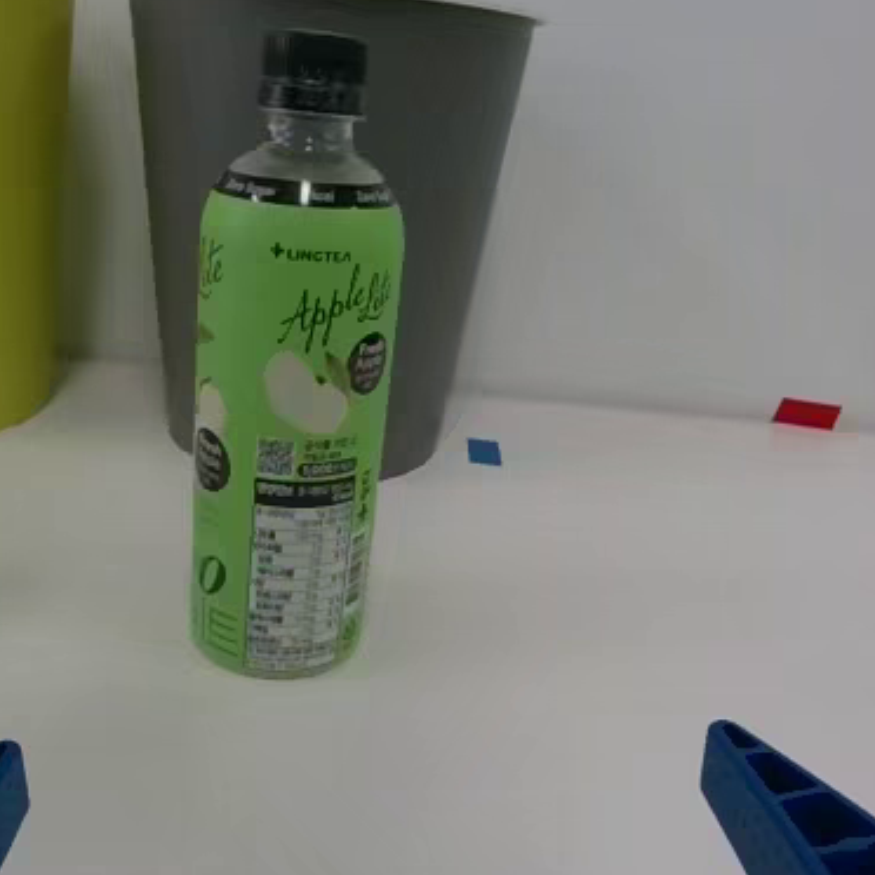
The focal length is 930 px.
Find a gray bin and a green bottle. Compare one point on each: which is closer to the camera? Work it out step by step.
Gray bin: at (441, 99), depth ≈ 39.9 cm
Green bottle: at (299, 262), depth ≈ 26.0 cm
Comparison: 26.0 < 39.9
Closer: green bottle
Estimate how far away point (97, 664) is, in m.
0.328
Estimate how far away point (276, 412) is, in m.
0.280
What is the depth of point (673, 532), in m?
0.472
